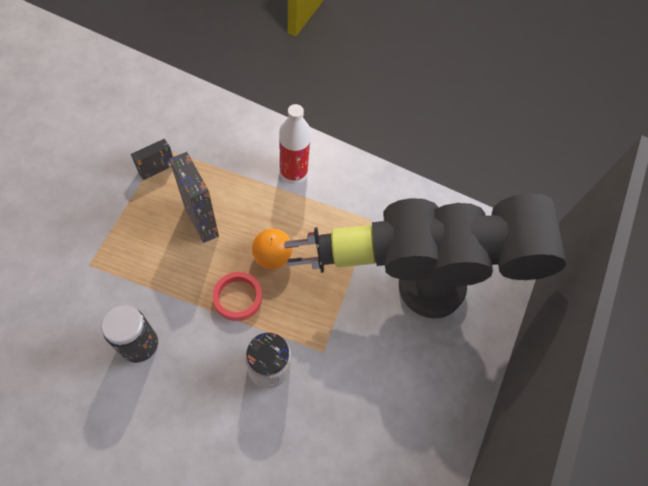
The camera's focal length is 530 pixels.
From the lens, the bottle at pixel 294,147 is about 42.7 in away.
From the lens, the box at pixel 152,159 is about 45.0 in away.
From the lens, the jar at pixel 268,360 is about 35.9 in away.
